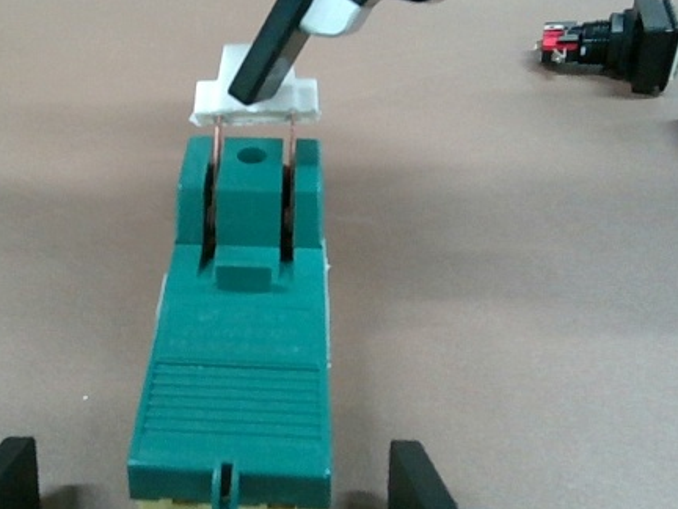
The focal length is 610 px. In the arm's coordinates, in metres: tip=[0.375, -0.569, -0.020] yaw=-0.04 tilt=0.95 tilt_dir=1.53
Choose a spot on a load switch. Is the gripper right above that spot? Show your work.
Load switch: at (237, 351)
Spot straight below the gripper: (213, 475)
Offset right in the picture: about 0.008 m
Offset up in the picture: about 0.010 m
Picture right, in the arm's axes = (cos(yaw), sin(yaw)) = (cos(-0.04), sin(-0.04)) = (0.999, -0.040)
Picture up, in the arm's axes = (-sin(yaw), cos(yaw)) = (0.040, 0.999)
Move = offset right * picture right + offset up * picture up = 0.008 * (0.999, -0.040) + 0.010 * (0.040, 0.999) = (0.008, 0.010) m
Target = tip + move = (0.375, -0.569) + (0.008, 0.010) = (0.383, -0.559) m
Distance to move = sqrt(0.008^2 + 0.010^2) = 0.013 m
Lined up (within 0.02 m)? 0.013 < 0.02, so yes
